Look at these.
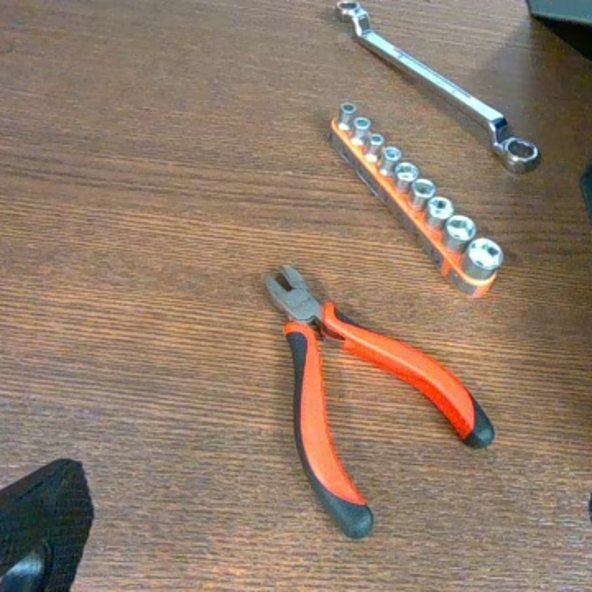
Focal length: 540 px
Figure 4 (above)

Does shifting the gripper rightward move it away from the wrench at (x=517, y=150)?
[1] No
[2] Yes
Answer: 1
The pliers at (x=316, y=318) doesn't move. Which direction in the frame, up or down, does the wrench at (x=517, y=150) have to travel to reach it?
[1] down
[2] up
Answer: 1
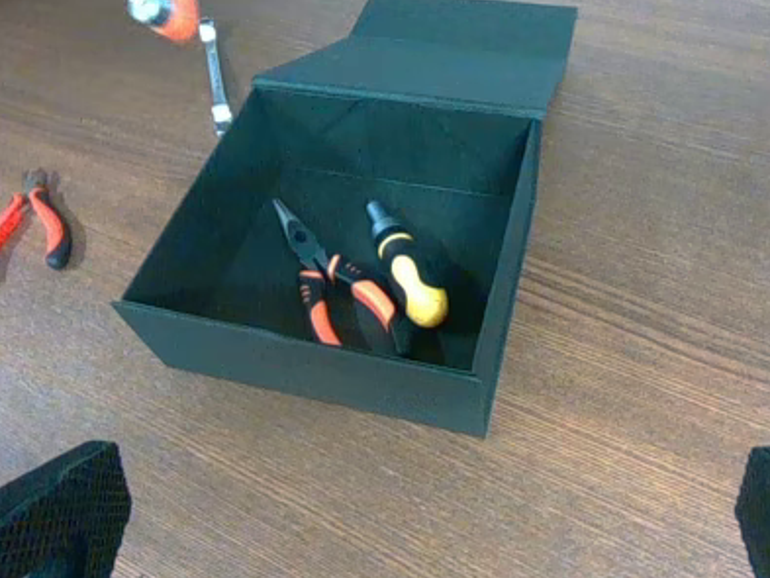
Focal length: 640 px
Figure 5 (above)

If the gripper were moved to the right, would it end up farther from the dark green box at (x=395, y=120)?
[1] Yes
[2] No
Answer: 1
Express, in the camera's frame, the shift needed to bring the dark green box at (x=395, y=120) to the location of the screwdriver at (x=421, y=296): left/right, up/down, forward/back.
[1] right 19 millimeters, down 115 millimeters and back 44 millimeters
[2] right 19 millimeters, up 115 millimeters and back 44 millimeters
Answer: 1
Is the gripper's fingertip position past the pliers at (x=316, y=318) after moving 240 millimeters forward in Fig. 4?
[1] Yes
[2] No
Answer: 1
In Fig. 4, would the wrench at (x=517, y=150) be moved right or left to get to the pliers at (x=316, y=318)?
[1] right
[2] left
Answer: 2
